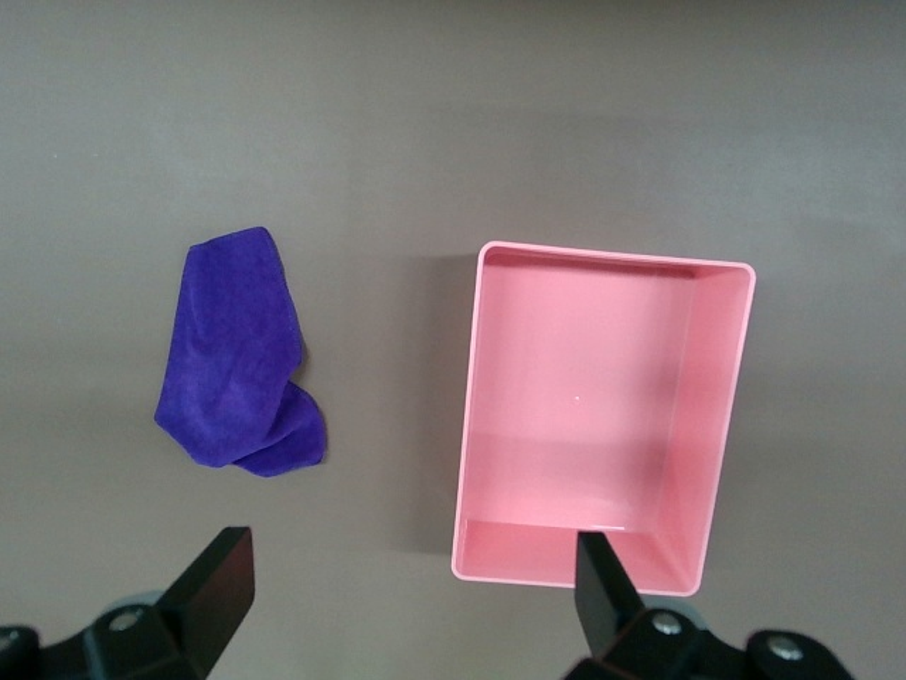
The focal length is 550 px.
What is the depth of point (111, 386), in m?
0.597
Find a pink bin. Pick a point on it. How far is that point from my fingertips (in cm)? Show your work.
Where the fingertips would meet: pixel (420, 541), depth ≈ 16.4 cm
Pink bin: pixel (605, 357), depth ≈ 57.8 cm
Forward = object depth - fingertip depth = 57.8 - 16.4 = 41.4 cm
Right of the fingertips ≈ 16.8 cm
Down from the fingertips ≈ -4.3 cm
Straight-line distance = √(forward² + right² + down²) = √(41.4² + 16.8² + (-4.3)²) = 44.9 cm
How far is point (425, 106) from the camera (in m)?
0.542
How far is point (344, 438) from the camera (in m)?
0.603
